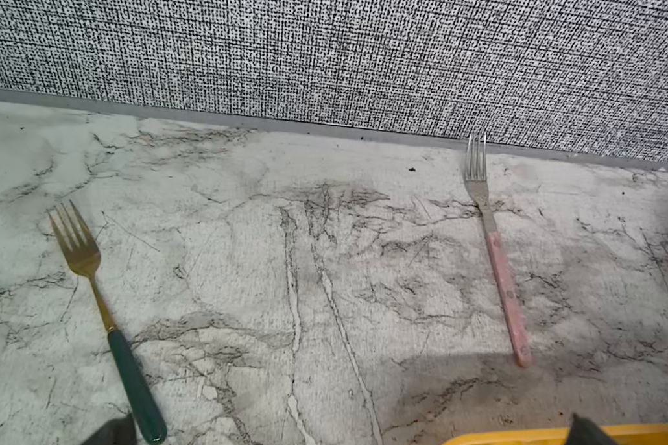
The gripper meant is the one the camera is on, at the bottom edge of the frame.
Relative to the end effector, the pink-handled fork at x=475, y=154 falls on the right.
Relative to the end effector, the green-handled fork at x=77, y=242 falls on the left.
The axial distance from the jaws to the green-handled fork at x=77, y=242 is 9.1 inches.
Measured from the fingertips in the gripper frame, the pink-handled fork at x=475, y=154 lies 5.7 inches right, 3.4 inches down and 14.4 inches forward.
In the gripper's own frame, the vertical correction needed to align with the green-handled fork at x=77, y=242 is 4.1 inches down.
